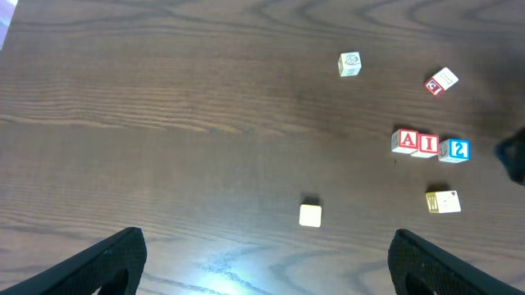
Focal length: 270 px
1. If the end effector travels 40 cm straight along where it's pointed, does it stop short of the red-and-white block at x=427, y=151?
nope
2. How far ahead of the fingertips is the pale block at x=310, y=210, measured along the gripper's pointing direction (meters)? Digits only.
0.243
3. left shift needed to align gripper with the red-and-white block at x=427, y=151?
nope
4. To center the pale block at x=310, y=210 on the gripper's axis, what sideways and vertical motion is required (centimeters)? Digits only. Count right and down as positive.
(6.8, 18.4)
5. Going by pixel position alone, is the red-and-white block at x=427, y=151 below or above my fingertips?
above
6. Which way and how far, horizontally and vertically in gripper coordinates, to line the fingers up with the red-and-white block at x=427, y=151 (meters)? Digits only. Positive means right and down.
(0.247, 0.108)
